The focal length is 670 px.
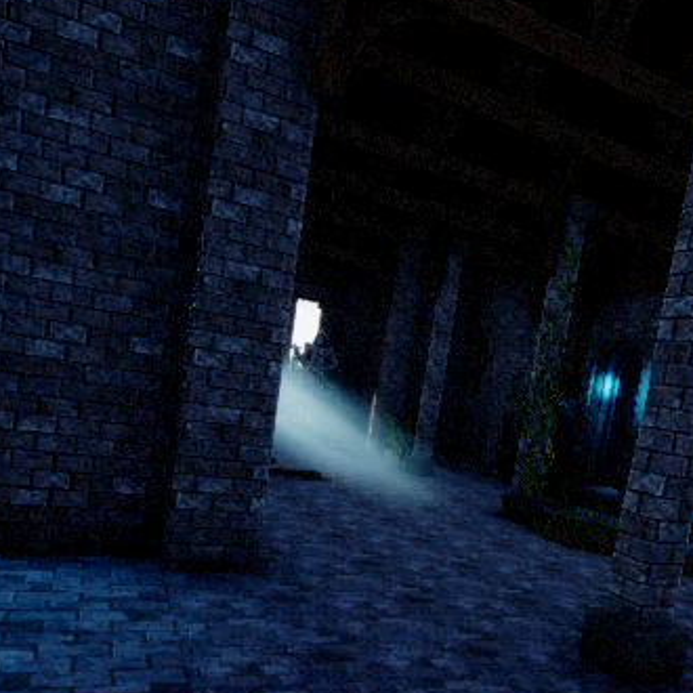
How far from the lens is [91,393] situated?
302 inches

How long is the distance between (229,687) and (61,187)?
5310 mm

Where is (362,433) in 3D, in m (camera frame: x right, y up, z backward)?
(0.73, -3.63, -26.74)

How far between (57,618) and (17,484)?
2104mm

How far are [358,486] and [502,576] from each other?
7253mm

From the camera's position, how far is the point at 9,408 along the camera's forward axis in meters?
7.44

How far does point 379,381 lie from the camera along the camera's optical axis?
25122 mm

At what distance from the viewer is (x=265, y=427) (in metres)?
7.71

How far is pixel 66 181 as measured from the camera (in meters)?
7.68

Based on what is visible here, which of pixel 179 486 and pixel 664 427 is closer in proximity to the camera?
pixel 664 427

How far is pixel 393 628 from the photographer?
6.26 m

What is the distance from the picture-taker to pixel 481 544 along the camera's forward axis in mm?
10820

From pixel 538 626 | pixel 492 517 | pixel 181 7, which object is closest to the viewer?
pixel 538 626

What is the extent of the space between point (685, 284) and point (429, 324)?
19.4 m

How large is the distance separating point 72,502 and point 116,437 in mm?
832

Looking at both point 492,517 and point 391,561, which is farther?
point 492,517

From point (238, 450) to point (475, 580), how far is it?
3.57m

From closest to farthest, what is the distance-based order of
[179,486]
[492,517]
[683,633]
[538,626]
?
[683,633] < [538,626] < [179,486] < [492,517]

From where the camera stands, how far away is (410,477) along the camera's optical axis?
1898cm

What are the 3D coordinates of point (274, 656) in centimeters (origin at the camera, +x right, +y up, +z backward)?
(-60, -257, -532)

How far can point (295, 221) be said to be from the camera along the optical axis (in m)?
7.86

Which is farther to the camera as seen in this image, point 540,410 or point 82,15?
point 540,410

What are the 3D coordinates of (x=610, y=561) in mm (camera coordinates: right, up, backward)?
(4600, -3755, -10739)
